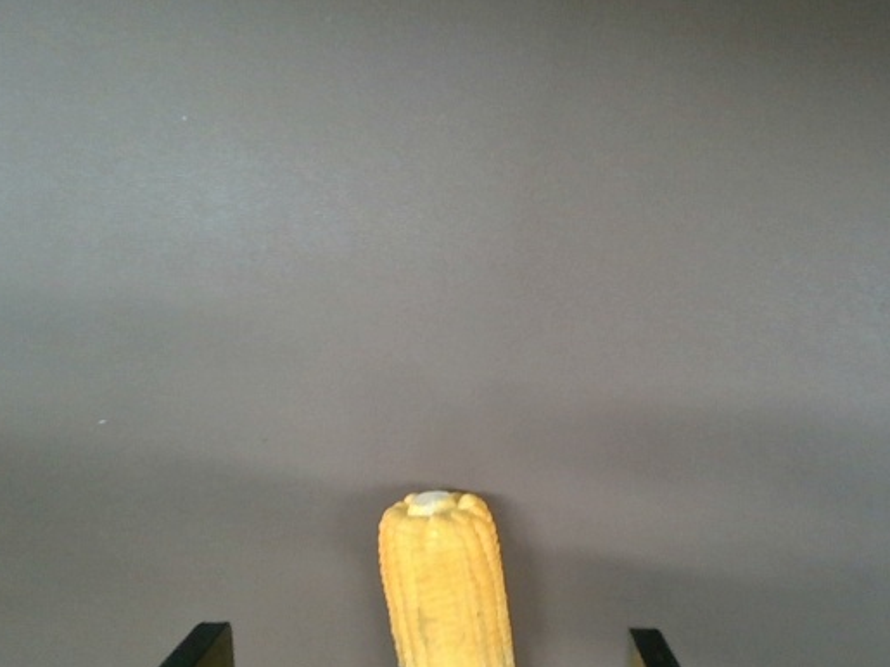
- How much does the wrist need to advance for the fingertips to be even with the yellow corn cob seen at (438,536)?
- The approach-axis offset between the TCP and the yellow corn cob seen at (438,536) is 4.2 inches.
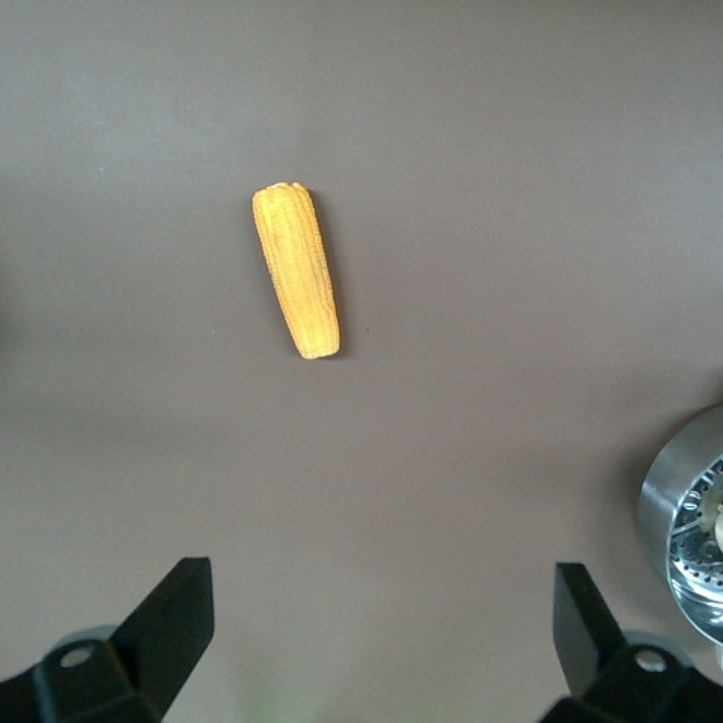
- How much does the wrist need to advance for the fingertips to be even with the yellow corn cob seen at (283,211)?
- The approach-axis offset between the TCP and the yellow corn cob seen at (283,211) is 13.6 inches.
